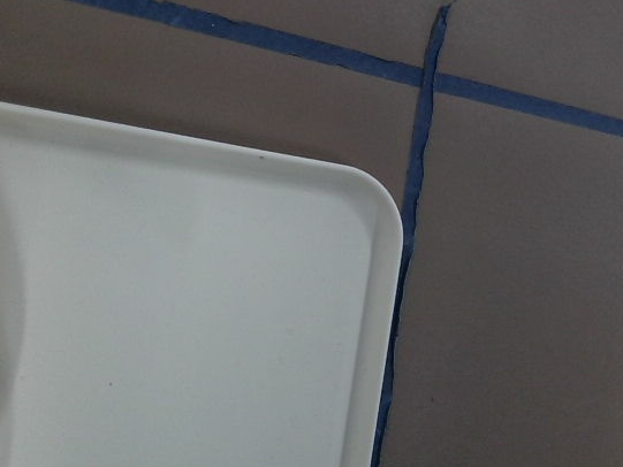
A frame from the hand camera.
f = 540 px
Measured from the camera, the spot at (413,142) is 10.6 inches away.
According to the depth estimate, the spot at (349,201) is 10.2 inches from the camera.
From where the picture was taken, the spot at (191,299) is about 9.5 inches away.
